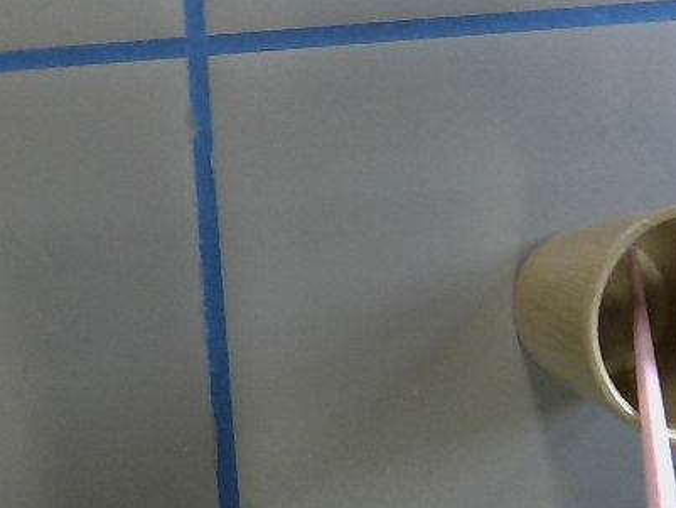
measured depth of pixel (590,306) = 10 inches
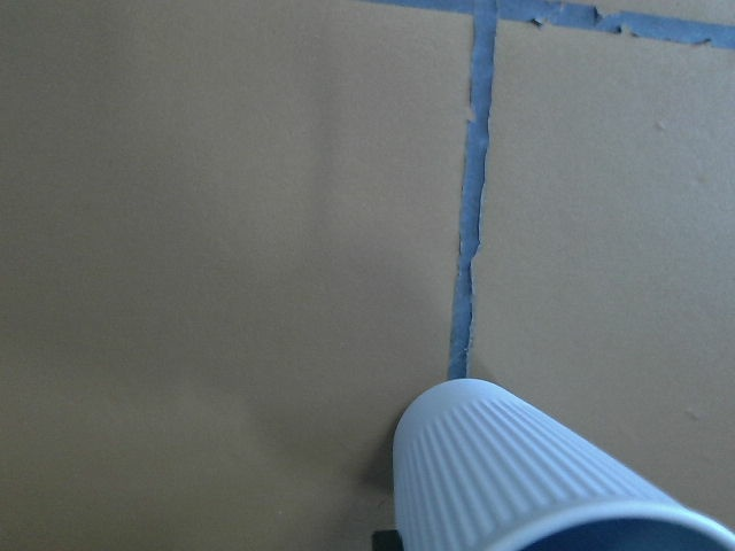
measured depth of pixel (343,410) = 8 inches
